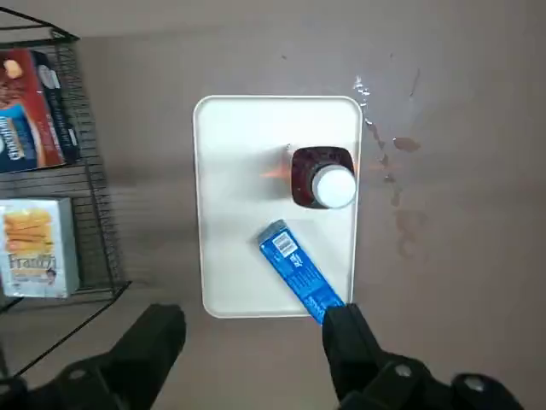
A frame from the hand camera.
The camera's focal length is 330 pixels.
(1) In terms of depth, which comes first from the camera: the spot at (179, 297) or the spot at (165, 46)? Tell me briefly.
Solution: the spot at (165, 46)
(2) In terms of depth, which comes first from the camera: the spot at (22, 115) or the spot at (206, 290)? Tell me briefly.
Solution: the spot at (22, 115)
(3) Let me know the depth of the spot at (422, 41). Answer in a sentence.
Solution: The camera is 51.0 cm from the spot at (422, 41).
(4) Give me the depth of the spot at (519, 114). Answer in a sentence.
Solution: I'd say 54.2 cm.
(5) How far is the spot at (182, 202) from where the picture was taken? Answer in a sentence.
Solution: I'd estimate 54.6 cm.
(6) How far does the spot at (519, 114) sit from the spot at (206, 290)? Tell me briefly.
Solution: Somewhere around 60.8 cm.
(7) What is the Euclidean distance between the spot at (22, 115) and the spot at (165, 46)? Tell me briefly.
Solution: About 21.8 cm.
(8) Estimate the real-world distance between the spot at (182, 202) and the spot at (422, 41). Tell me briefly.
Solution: 46.0 cm or so.
